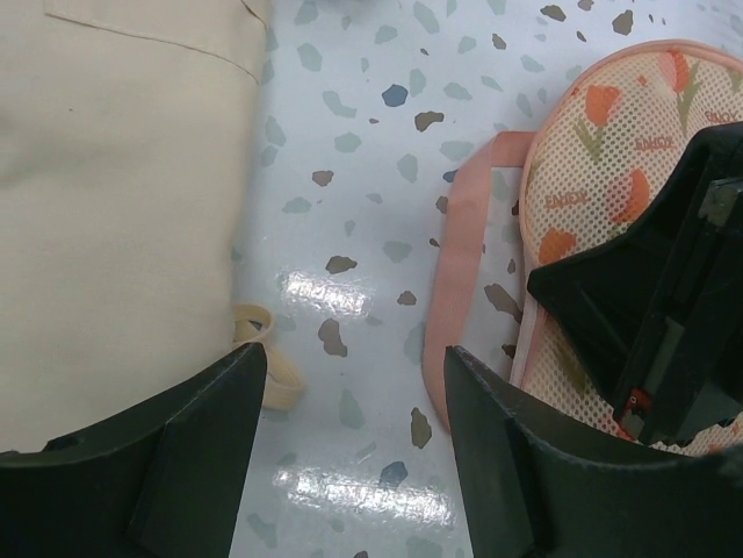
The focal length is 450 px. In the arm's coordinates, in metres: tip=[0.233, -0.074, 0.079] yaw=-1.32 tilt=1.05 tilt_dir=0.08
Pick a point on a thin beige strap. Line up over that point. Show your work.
Thin beige strap: at (285, 383)
Spot straight below the gripper: (317, 359)
Offset right in the image ≈ -0.015 m
Offset up in the image ≈ -0.011 m
Image right, in the arm's axes = (cos(yaw), sin(yaw)) = (cos(-1.32), sin(-1.32)) = (0.248, -0.969)
Image up, in the arm's axes = (-sin(yaw), cos(yaw)) = (0.969, 0.248)
Move = offset right · image right + offset up · image up = -0.015 · (0.248, -0.969) + (-0.011) · (0.969, 0.248) = (-0.014, 0.012) m
Target = tip + move = (0.233, -0.074) + (-0.014, 0.012) = (0.219, -0.062) m
Length of the move = √((-0.014)² + 0.012²) = 0.018 m
Lined up already (within 0.02 m)? 0.018 < 0.02, so yes
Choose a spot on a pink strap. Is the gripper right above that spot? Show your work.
Pink strap: at (457, 267)
Spot straight below the gripper: (317, 359)
Offset right in the image ≈ 0.065 m
Offset up in the image ≈ 0.044 m
Image right, in the arm's axes = (cos(yaw), sin(yaw)) = (cos(-1.32), sin(-1.32)) = (0.248, -0.969)
Image up, in the arm's axes = (-sin(yaw), cos(yaw)) = (0.969, 0.248)
Move = offset right · image right + offset up · image up = 0.065 · (0.248, -0.969) + 0.044 · (0.969, 0.248) = (0.059, -0.052) m
Target = tip + move = (0.233, -0.074) + (0.059, -0.052) = (0.292, -0.126) m
Length of the move = √(0.059² + (-0.052)²) = 0.079 m
Lined up (within 0.02 m)? 0.079 ≥ 0.02, so no
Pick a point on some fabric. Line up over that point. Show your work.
Fabric: at (128, 98)
Spot straight below the gripper: (317, 359)
Offset right in the image ≈ -0.080 m
Offset up in the image ≈ 0.091 m
Image right, in the arm's axes = (cos(yaw), sin(yaw)) = (cos(-1.32), sin(-1.32)) = (0.248, -0.969)
Image up, in the arm's axes = (-sin(yaw), cos(yaw)) = (0.969, 0.248)
Move = offset right · image right + offset up · image up = -0.080 · (0.248, -0.969) + 0.091 · (0.969, 0.248) = (0.068, 0.100) m
Target = tip + move = (0.233, -0.074) + (0.068, 0.100) = (0.301, 0.026) m
Length of the move = √(0.068² + 0.100²) = 0.121 m
Lined up already (within 0.02 m)? 0.121 ≥ 0.02, so no
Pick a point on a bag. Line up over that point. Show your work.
Bag: at (612, 140)
Spot straight below the gripper: (317, 359)
Offset right in the image ≈ 0.141 m
Offset up in the image ≈ 0.111 m
Image right, in the arm's axes = (cos(yaw), sin(yaw)) = (cos(-1.32), sin(-1.32)) = (0.248, -0.969)
Image up, in the arm's axes = (-sin(yaw), cos(yaw)) = (0.969, 0.248)
Move = offset right · image right + offset up · image up = 0.141 · (0.248, -0.969) + 0.111 · (0.969, 0.248) = (0.143, -0.109) m
Target = tip + move = (0.233, -0.074) + (0.143, -0.109) = (0.376, -0.183) m
Length of the move = √(0.143² + (-0.109)²) = 0.180 m
Lined up already (within 0.02 m)? 0.180 ≥ 0.02, so no
